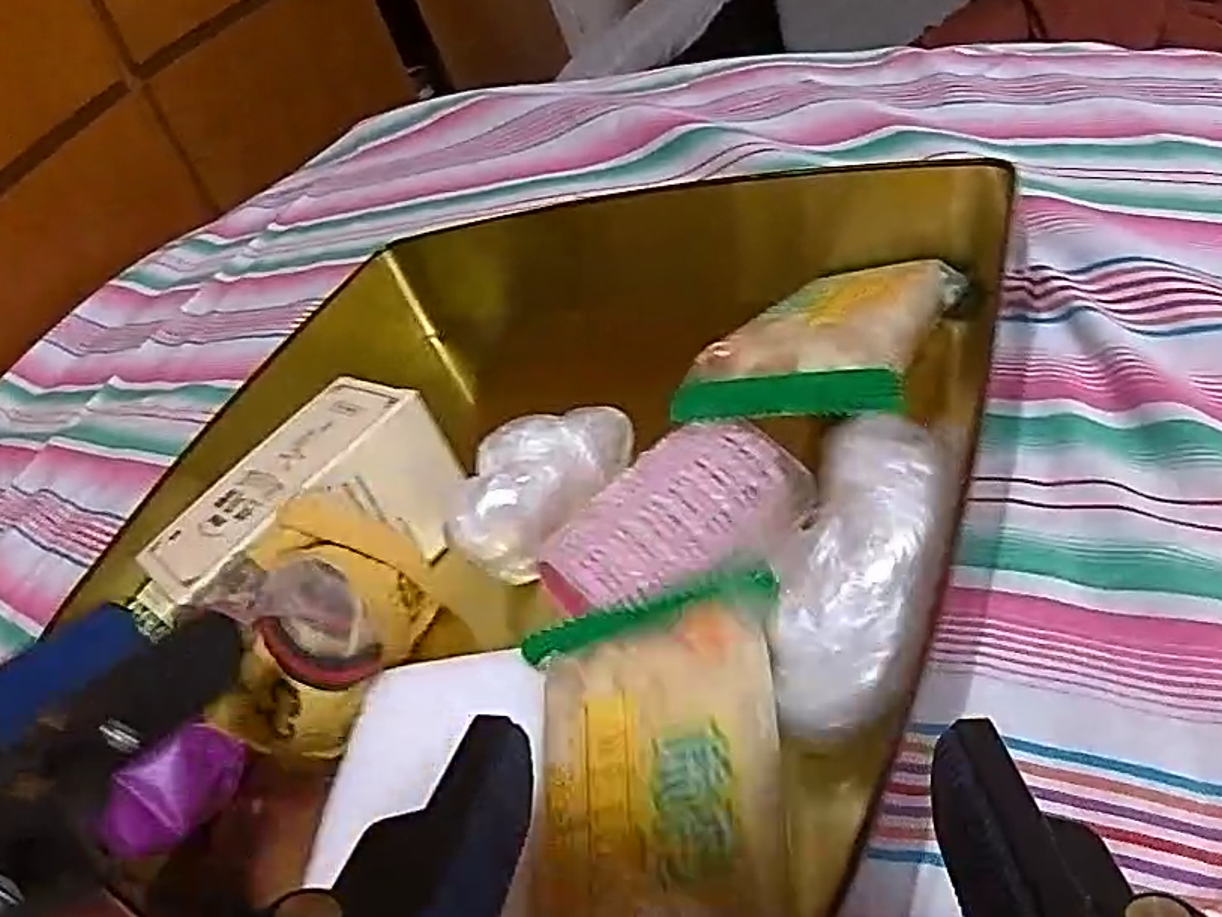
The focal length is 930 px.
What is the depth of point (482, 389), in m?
0.367
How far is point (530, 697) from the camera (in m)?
0.200
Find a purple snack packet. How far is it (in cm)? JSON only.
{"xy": [186, 772], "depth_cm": 21.5}
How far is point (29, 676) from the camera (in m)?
0.162
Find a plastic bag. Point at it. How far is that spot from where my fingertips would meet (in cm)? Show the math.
Where the fingertips would meet: at (734, 748), depth ≈ 12.9 cm
Plastic bag: at (853, 569), depth ≈ 18.2 cm
Forward = object depth - fingertip depth = 18.2 - 12.9 = 5.3 cm
Right of the fingertips ≈ 2.4 cm
Down from the fingertips ≈ -2.1 cm
Straight-line distance = √(forward² + right² + down²) = √(5.3² + 2.4² + (-2.1)²) = 6.2 cm
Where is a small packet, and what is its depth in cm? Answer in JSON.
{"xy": [661, 868], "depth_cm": 15.5}
